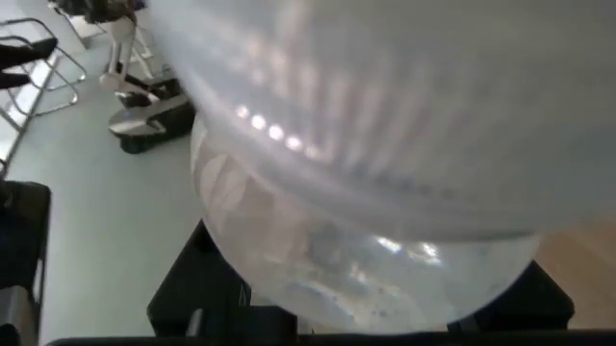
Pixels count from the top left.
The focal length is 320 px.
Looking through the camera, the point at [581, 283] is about 14.8 inches away.
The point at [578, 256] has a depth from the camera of 15.8 inches.
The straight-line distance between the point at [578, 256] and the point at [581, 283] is 1.6 inches.
